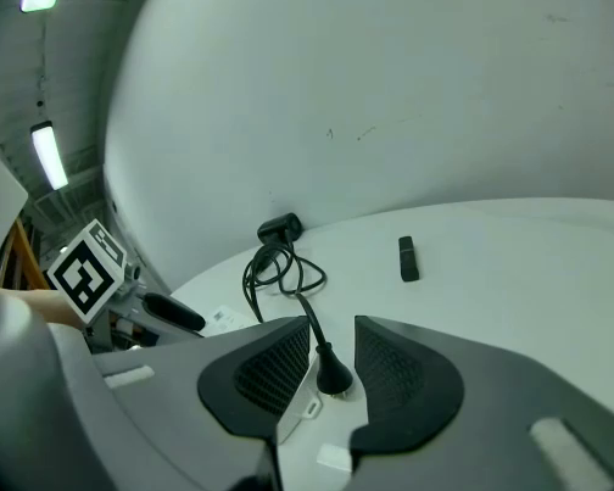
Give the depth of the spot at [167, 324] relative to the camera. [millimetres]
191
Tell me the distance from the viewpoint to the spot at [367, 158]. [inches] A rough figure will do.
14
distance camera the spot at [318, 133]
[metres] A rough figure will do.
0.37
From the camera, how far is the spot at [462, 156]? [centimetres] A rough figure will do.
26
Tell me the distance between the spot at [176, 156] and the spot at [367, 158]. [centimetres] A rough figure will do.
79
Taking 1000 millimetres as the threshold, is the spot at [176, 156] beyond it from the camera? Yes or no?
no
